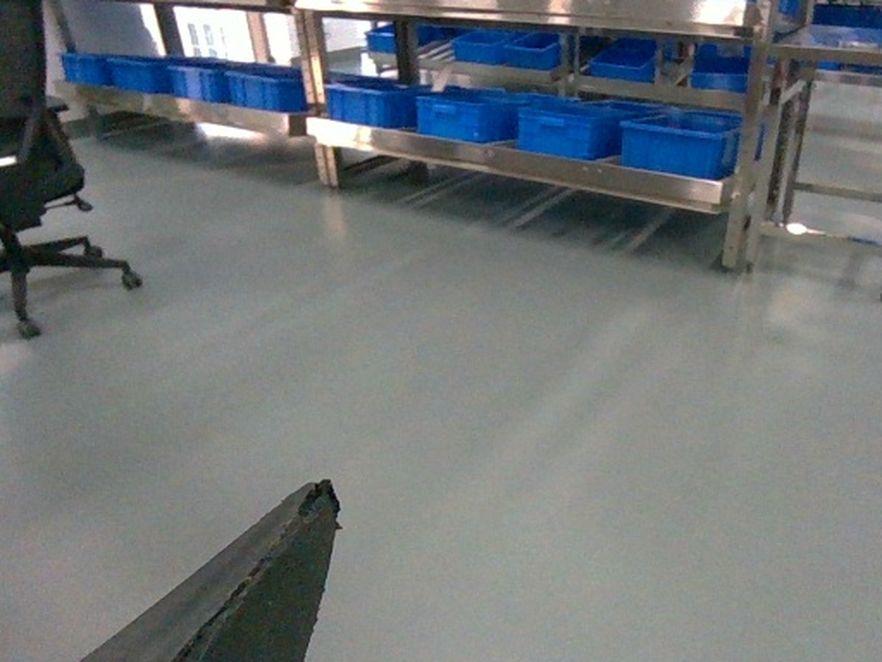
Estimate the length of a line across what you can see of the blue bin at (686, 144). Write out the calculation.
Real size ≈ 38.7 cm
Edges: (625, 141), (738, 147)
Size in pixels = √((738 - 625)² + (147 - 141)²) = 113 px
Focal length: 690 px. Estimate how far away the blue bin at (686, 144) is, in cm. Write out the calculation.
Distance = focal length × real size / size in pixels = 690 × 38.7 / 113 = 236.3 cm
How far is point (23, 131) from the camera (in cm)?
199.0
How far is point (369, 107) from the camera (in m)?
2.791
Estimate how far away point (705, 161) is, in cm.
225.6
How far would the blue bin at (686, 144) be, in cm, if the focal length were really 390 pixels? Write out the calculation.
Distance = focal length × real size / size in pixels = 390 × 38.7 / 113 = 133.6 cm
